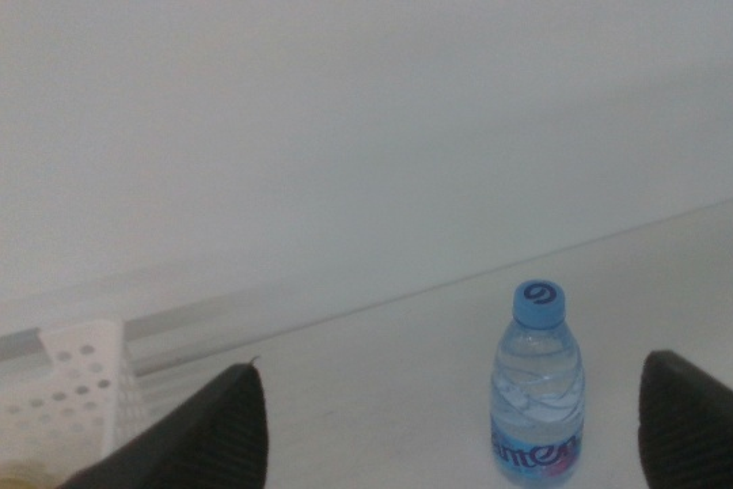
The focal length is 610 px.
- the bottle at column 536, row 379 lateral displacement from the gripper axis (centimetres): 6.0 to the right
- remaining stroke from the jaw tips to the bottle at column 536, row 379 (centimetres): 22.0
